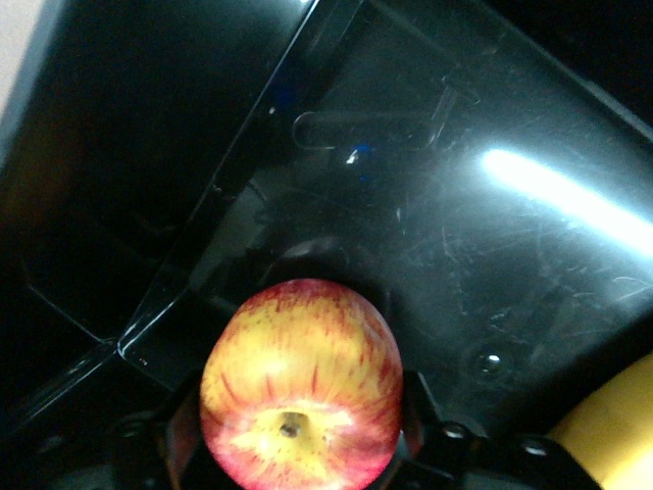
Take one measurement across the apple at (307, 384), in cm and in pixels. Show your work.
True size ≈ 6.6 cm
Edge pixels: (201, 384), (402, 384)
Apparent size = 402 - 201 = 201 px
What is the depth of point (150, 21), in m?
0.08
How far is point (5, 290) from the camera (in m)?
0.10
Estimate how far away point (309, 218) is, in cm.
17.1
